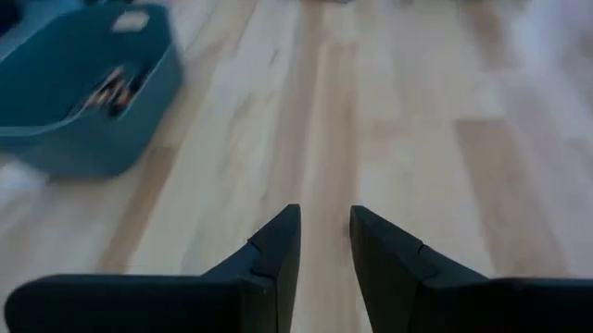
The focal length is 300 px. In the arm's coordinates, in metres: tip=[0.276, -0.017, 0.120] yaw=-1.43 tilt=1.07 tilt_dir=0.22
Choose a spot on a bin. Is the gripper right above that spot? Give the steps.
Bin: at (83, 92)
Going straight down, the gripper lands at: (340, 315)
Gap right in the picture ≈ -0.287 m
Gap up in the picture ≈ 0.250 m
Picture right, in the arm's axes = (cos(yaw), sin(yaw)) = (cos(-1.43), sin(-1.43)) = (0.140, -0.990)
Picture up, in the arm's axes = (-sin(yaw), cos(yaw)) = (0.990, 0.140)
Move = gap right * picture right + gap up * picture up = -0.287 * (0.140, -0.990) + 0.250 * (0.990, 0.140) = (0.207, 0.319) m
Target = tip + move = (0.276, -0.017) + (0.207, 0.319) = (0.483, 0.302) m
Length of the move = sqrt(0.207^2 + 0.319^2) = 0.380 m
Lined up (within 0.02 m)? 0.380 >= 0.02, so no
